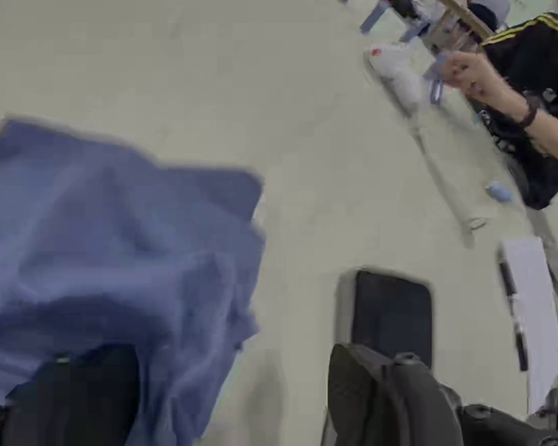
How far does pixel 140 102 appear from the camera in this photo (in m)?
0.187

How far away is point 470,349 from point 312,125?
9.81 inches

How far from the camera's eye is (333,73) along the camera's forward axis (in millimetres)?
311

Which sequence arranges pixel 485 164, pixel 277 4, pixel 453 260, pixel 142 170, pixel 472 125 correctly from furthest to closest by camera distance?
pixel 472 125, pixel 485 164, pixel 277 4, pixel 453 260, pixel 142 170

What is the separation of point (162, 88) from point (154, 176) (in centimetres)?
9.3

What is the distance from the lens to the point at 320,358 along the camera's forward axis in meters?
0.162

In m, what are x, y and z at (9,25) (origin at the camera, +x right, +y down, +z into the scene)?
(-0.274, -0.215, 0.162)

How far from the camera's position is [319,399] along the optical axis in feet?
0.495

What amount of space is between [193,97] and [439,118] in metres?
0.374

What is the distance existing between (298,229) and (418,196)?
150 millimetres

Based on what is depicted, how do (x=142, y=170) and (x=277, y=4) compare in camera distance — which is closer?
(x=142, y=170)

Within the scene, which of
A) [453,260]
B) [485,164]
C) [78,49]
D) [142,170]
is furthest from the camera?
[485,164]

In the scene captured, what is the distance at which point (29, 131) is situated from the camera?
0.138 m

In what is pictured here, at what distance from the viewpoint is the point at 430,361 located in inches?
7.24

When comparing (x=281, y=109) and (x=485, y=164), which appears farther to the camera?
(x=485, y=164)

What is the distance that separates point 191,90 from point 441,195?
0.269 metres

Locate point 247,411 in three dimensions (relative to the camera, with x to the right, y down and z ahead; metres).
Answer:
(-0.013, 0.100, 0.133)

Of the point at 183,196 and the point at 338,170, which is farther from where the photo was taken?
the point at 338,170

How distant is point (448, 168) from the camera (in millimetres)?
324

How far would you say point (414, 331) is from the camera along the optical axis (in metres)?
0.188

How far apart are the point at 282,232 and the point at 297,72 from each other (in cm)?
18.9

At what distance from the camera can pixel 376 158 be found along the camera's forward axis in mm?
266

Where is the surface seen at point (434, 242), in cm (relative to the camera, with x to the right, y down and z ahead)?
(14.6, 1.8, 24.8)
